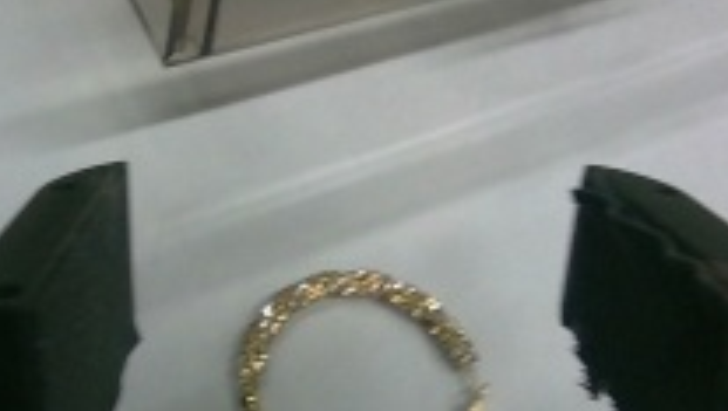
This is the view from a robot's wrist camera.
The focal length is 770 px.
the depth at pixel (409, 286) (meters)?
0.154 meters.
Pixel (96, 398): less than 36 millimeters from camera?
No.
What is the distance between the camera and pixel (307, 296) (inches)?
5.8 inches.
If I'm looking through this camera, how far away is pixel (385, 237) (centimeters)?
15.9 centimeters.
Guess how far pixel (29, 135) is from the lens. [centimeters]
14.8 centimeters.
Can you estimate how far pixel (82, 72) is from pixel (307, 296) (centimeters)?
6.9 centimeters.
